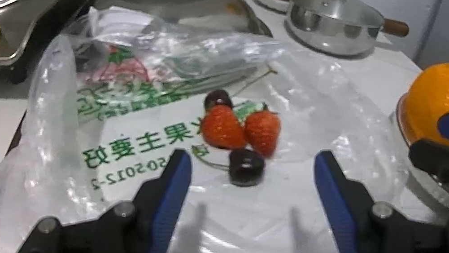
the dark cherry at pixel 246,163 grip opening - 2.6 centimetres.
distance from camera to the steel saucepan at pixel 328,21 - 36.5 centimetres.
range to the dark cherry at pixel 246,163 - 19.2 centimetres.
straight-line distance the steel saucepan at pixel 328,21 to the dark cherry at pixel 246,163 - 25.3 centimetres.
